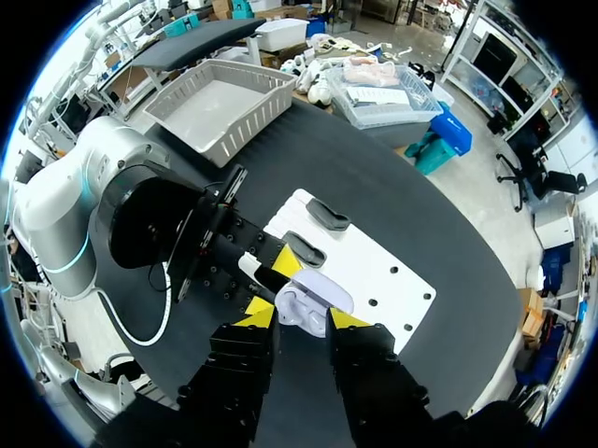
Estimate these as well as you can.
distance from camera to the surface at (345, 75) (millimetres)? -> approximately 580 mm
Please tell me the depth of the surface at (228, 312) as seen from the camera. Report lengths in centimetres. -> approximately 28.1 cm
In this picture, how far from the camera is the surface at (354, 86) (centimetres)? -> approximately 55.5 cm
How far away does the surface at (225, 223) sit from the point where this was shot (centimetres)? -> approximately 14.5 cm
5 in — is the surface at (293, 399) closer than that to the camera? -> no
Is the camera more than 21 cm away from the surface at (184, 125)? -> yes
